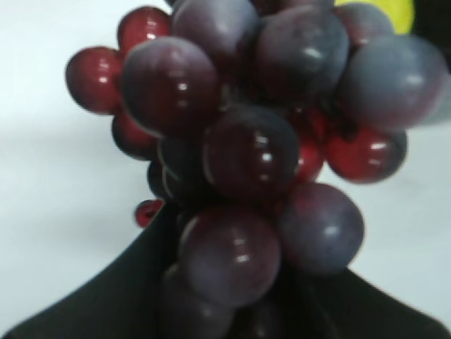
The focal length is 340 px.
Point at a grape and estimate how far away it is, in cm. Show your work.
Pixel: (229, 253)
Endpoints: (181, 242), (278, 267)
Span in pixels = sqrt((278 - 181)**2 + (267 - 242)**2) = 100 px
Real span ~ 2.2 cm
Depth = focal length * real span / span in pixels = 340 * 2.2 / 100 = 7.5 cm
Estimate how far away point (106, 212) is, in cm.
25.9
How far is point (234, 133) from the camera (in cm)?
7.3
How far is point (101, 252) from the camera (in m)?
0.264
